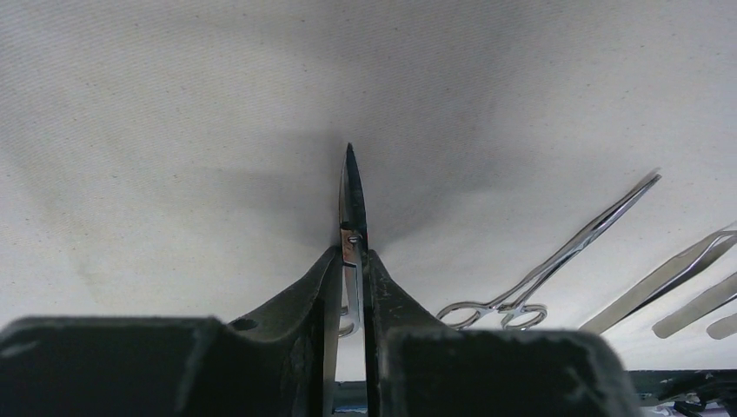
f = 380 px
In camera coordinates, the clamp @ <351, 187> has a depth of 12.0 cm.
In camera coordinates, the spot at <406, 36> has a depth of 8.6 cm.
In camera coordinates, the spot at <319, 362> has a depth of 8.0 cm.
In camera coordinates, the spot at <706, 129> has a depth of 11.8 cm.
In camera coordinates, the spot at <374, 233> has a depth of 14.1 cm.
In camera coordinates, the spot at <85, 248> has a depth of 13.0 cm.
